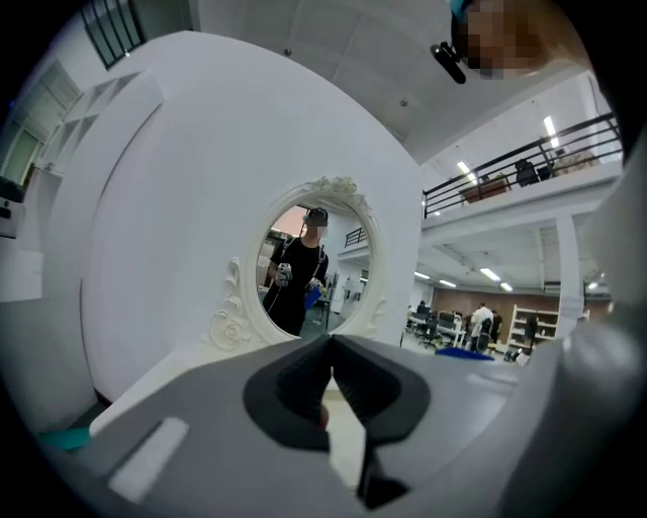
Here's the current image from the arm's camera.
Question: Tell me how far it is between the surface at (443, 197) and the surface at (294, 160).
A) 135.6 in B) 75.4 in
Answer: A) 135.6 in

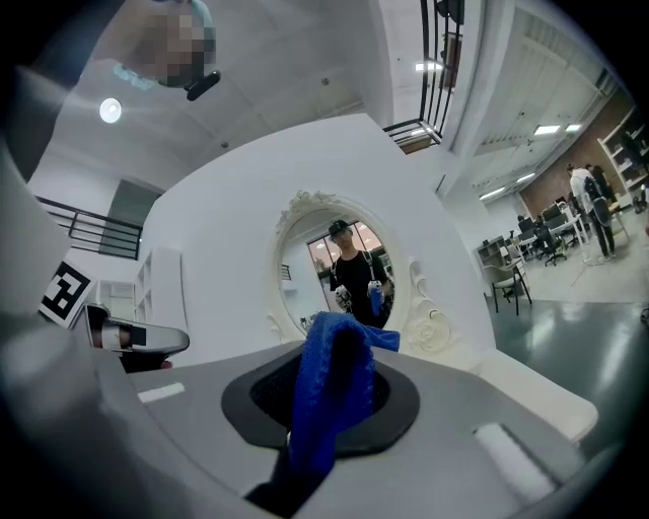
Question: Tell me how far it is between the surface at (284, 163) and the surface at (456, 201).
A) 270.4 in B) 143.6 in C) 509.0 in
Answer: B) 143.6 in

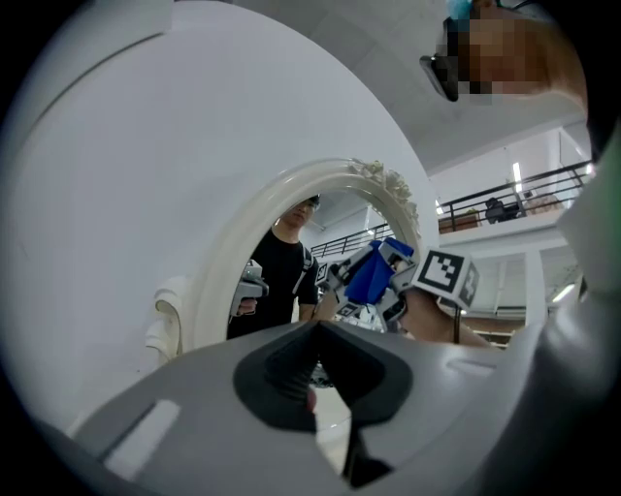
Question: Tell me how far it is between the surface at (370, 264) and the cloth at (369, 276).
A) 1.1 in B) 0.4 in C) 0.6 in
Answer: A) 1.1 in

